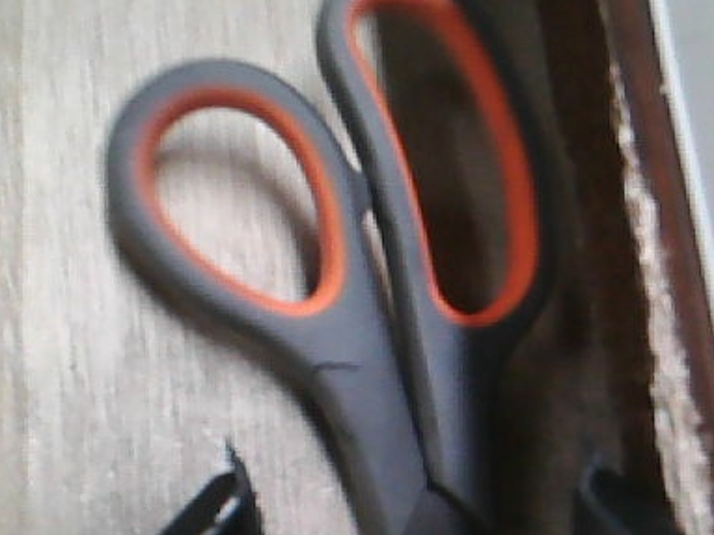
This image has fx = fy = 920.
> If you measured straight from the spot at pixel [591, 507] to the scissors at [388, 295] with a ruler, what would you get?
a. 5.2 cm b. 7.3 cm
b.
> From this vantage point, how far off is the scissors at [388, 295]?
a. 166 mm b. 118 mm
a.
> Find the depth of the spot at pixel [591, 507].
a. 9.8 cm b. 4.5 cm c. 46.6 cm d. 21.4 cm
a.
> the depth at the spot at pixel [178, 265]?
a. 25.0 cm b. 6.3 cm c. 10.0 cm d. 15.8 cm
d.
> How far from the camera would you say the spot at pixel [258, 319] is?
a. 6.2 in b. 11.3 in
a.
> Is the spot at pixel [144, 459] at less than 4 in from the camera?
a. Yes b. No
b.
